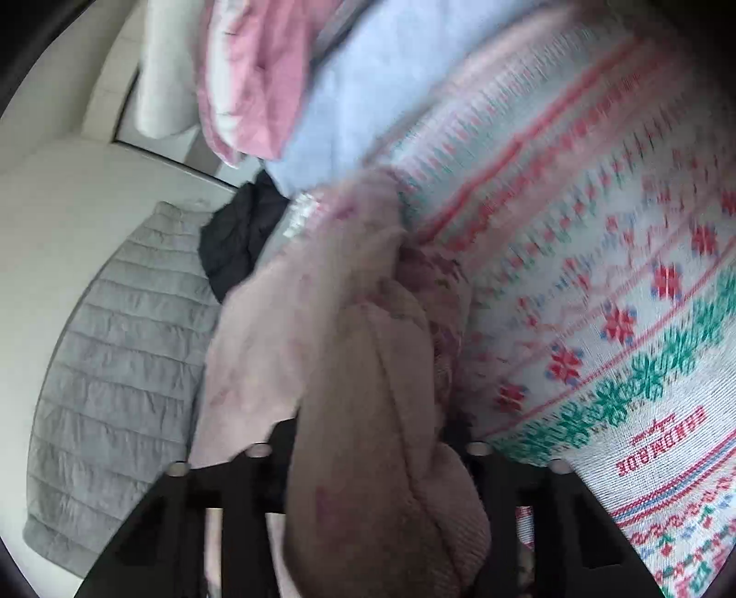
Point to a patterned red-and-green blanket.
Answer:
[621, 299]

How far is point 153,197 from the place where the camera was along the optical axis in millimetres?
1269

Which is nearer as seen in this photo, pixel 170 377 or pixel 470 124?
pixel 470 124

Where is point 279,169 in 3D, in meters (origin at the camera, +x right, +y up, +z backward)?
(-0.113, 0.190, -0.315)

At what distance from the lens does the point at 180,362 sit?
0.778 metres

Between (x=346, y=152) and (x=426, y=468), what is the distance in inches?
12.72

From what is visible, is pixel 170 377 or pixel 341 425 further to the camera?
pixel 170 377

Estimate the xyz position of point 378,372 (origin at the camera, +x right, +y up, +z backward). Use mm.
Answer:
(3, -15, -76)

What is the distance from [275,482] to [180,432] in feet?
2.720

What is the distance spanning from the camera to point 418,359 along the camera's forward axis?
0.275 feet

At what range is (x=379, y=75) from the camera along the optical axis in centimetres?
20.3

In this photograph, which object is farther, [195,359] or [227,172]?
[227,172]

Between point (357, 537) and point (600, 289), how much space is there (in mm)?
119

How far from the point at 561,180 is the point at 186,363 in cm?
99.9

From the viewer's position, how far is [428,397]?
0.254 ft

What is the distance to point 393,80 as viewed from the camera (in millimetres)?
206

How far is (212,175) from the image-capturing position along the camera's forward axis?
5.647 feet

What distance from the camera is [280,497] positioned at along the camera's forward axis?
6.5 centimetres
